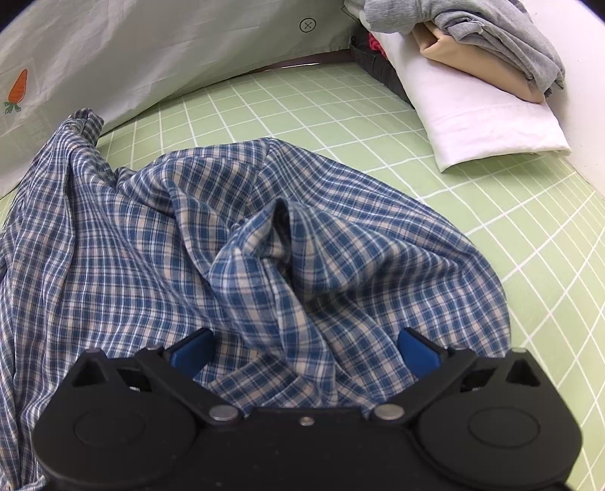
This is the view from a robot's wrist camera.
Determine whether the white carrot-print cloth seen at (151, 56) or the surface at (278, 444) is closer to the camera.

the surface at (278, 444)

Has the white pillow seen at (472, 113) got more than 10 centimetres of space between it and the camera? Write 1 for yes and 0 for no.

1

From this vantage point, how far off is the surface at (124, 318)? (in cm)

14.9 centimetres

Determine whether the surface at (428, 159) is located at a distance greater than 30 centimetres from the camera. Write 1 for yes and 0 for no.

0

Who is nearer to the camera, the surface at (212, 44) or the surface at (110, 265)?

the surface at (110, 265)

